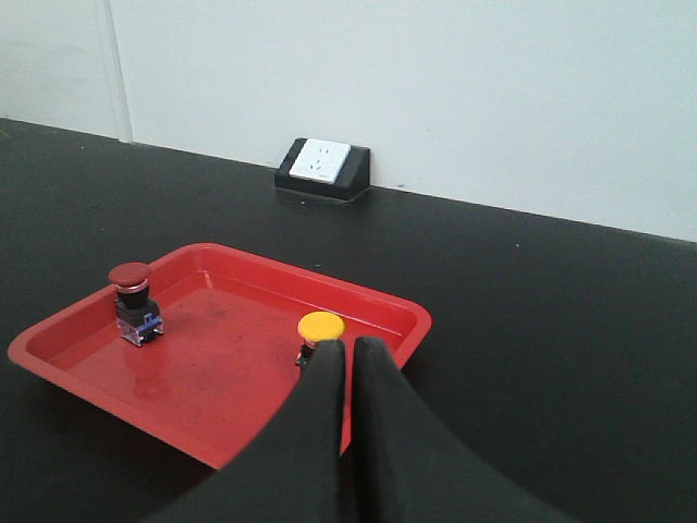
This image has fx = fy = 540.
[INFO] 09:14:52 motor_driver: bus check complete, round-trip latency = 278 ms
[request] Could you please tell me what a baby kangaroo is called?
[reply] A joey
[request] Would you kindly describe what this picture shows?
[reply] A dark gripper reaches over a black table with a red tray holding two push-button switches, one with a red cap and one with a yellow cap, while a power outlet sits near a white wall.
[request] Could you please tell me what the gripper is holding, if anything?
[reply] The gripper doesn't appear to be holding anything.
[request] The yellow-capped switch near column 321, row 328 or pixel column 514, row 97: which one is nearer the camera?
[reply] the yellow-capped switch near column 321, row 328
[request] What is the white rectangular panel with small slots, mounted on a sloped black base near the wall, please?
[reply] A power outlet
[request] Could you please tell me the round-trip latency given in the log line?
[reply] The round-trip latency is 278 ms.
